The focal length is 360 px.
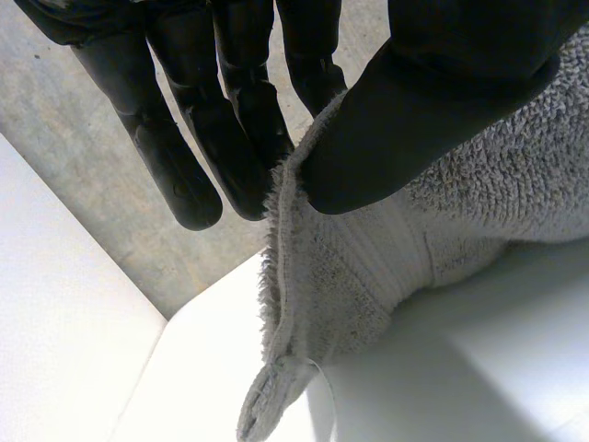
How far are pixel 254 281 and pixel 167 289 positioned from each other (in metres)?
0.209

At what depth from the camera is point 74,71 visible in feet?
1.903

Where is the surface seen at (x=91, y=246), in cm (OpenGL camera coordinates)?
(-34.8, -3.8, -61.4)

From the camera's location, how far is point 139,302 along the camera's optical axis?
24.84 inches

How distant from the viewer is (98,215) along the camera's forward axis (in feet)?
2.081

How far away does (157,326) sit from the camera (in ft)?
2.073

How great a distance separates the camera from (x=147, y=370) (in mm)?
515

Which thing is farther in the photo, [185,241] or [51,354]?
[185,241]

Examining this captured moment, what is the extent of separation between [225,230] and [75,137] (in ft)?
0.967

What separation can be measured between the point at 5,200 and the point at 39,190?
0.269 ft

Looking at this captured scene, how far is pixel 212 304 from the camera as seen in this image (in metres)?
0.595

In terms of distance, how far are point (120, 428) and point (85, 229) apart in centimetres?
35.1

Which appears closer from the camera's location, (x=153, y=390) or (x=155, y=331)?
(x=153, y=390)

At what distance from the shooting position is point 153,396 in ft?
1.419

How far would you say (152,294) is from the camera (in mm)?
673

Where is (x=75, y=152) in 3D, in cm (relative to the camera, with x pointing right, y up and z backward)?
(-37.1, 12.1, -60.7)

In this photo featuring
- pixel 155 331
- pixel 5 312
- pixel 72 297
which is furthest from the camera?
pixel 155 331

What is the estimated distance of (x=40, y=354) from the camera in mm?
404

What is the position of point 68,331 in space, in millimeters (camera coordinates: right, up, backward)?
(-290, -138, -457)

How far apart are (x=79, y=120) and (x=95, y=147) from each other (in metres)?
0.049

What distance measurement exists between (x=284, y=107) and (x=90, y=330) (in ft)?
1.506

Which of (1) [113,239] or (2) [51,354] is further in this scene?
(1) [113,239]

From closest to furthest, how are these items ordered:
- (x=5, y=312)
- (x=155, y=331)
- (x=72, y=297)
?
(x=5, y=312), (x=72, y=297), (x=155, y=331)
